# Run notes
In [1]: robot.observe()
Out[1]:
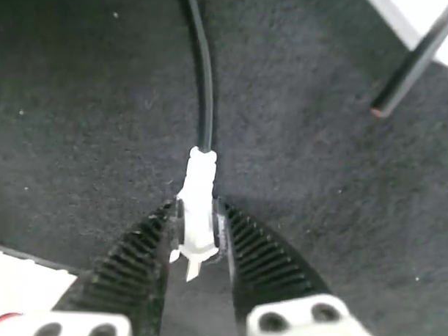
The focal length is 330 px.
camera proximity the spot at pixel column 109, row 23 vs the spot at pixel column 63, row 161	the spot at pixel column 109, row 23
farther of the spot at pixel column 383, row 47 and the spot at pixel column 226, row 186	the spot at pixel column 226, row 186
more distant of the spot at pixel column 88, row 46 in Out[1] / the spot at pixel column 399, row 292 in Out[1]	the spot at pixel column 399, row 292 in Out[1]
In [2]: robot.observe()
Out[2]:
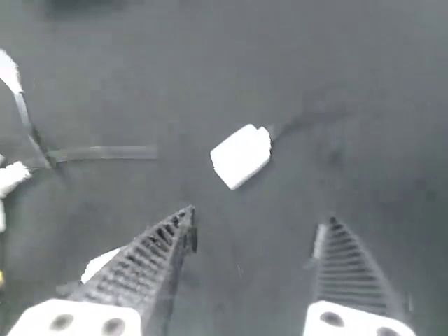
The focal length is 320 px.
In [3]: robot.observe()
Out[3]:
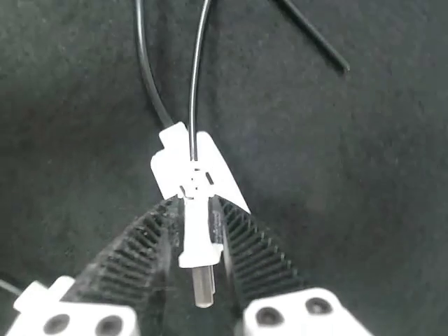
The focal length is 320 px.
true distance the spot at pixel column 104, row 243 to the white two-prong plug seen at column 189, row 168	2.2 inches
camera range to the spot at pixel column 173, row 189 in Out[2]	11.6 inches
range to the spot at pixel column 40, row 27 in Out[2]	13.7 inches
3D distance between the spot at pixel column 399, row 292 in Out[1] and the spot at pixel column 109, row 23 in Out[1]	6.0 inches
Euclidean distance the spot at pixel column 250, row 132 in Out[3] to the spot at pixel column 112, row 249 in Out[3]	3.1 inches
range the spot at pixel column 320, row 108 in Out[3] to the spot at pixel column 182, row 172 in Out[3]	2.8 inches
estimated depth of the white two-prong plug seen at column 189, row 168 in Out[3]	5.2 inches
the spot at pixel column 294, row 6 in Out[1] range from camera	3.5 inches
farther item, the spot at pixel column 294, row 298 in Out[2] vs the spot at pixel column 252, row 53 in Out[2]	the spot at pixel column 252, row 53 in Out[2]
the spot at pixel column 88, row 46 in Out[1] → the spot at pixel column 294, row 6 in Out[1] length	2.3 inches
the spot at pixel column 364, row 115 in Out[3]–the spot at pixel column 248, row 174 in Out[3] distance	2.4 inches
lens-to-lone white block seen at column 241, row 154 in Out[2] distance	11.4 inches
